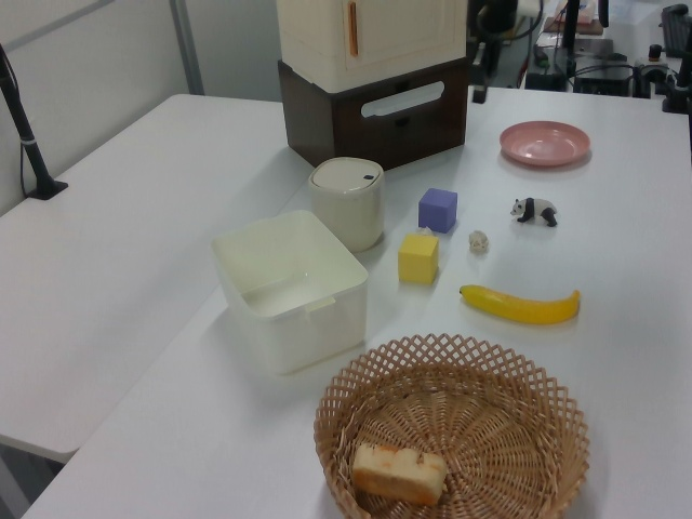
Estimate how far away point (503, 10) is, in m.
0.974
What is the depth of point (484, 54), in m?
1.016
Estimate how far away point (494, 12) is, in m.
0.975
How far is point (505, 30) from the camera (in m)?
0.997
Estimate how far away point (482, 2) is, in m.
0.988
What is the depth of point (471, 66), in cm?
101.4
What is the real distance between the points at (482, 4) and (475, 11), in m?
0.017
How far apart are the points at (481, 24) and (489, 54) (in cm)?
5.1
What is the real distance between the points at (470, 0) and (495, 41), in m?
0.085
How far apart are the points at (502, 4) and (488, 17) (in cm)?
2.6
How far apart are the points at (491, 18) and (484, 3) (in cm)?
2.4
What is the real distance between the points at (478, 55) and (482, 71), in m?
0.025
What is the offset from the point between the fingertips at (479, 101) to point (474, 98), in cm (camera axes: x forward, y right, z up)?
-0.5, -1.0, 0.2
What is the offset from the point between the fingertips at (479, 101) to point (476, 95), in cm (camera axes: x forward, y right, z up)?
-1.8, -0.9, 0.5
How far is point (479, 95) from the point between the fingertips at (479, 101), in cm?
2.1
